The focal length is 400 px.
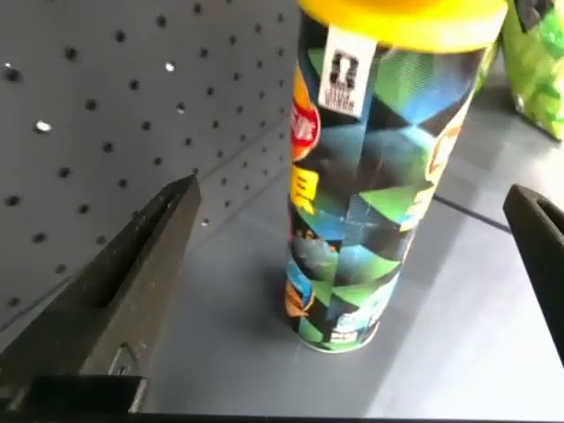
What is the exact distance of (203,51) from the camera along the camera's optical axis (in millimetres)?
227

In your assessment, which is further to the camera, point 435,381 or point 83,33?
point 435,381

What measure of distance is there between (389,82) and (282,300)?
17.7 centimetres

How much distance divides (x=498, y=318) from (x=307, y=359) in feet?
0.44

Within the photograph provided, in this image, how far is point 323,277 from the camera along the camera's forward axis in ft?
0.66

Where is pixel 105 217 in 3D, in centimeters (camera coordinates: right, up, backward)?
(-9.1, -0.3, -21.5)

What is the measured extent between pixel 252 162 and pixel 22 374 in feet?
0.85

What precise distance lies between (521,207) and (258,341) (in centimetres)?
17.5

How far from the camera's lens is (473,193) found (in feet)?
1.16

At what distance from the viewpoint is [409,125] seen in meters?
0.13

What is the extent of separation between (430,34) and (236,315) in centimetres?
19.8

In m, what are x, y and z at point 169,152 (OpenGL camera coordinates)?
(-0.065, 0.034, -0.236)

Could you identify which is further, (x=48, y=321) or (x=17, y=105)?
(x=17, y=105)

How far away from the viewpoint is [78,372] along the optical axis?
0.07 m

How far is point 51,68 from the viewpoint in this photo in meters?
0.16

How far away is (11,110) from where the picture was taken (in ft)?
0.50

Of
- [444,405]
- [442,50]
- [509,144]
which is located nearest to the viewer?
[442,50]

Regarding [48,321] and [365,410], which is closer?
[48,321]

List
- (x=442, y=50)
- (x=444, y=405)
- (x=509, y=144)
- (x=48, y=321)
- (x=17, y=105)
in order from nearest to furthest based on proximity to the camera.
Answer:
(x=48, y=321), (x=442, y=50), (x=17, y=105), (x=444, y=405), (x=509, y=144)

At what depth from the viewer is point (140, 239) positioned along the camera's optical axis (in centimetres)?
9.8

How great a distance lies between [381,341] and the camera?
0.24 meters

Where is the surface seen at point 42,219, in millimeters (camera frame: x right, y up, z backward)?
(-106, -4, -185)

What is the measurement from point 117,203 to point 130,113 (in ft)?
0.16
